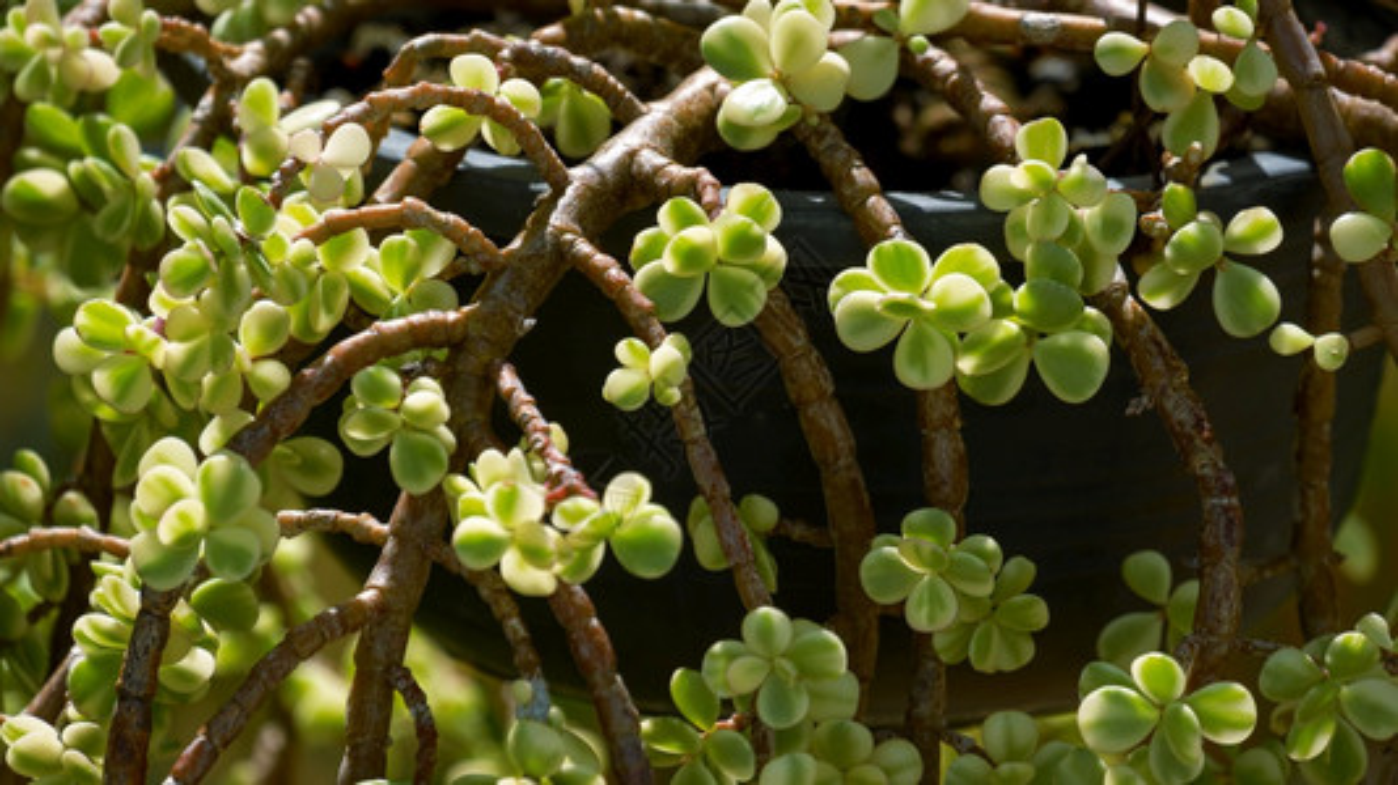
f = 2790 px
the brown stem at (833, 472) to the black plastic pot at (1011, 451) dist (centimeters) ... 6.7
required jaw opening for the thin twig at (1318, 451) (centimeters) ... 0.6
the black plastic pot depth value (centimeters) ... 56.6
